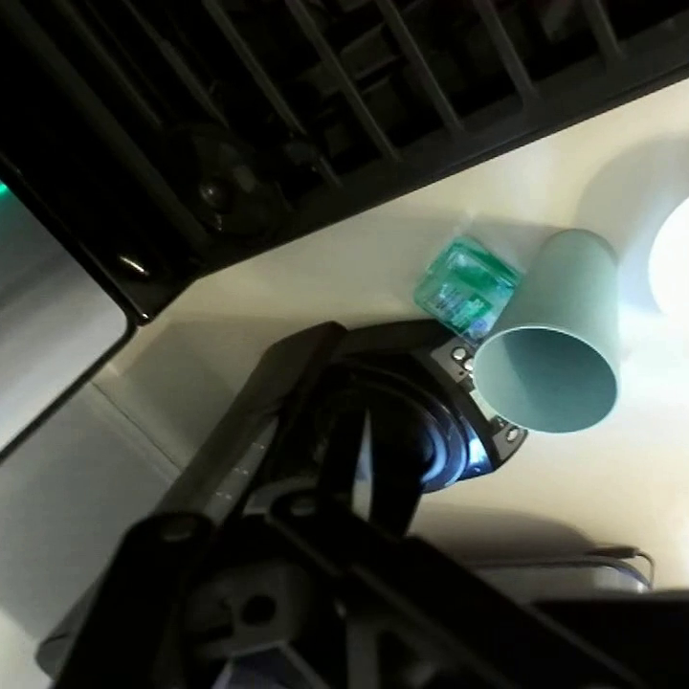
Width of the blue-green cup greater than 5.2 inches?

no

